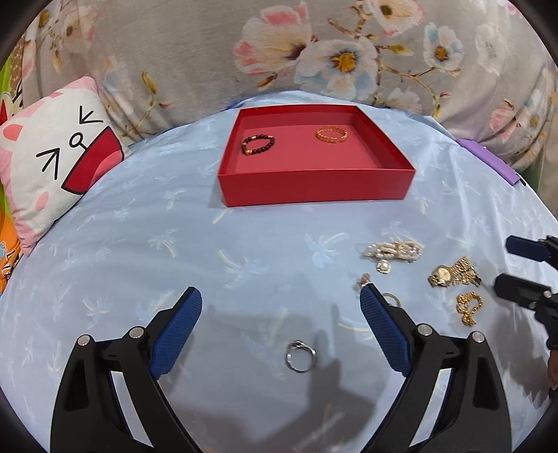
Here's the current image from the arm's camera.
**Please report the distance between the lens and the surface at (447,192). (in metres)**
0.269 m

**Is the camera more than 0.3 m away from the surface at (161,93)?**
yes

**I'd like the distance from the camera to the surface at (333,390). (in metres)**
0.110 m

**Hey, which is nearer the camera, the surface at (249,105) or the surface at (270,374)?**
the surface at (270,374)

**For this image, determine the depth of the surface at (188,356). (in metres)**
0.129 m

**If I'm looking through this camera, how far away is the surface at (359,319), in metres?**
0.149 m

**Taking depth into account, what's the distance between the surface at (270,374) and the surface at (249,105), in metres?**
0.516 m

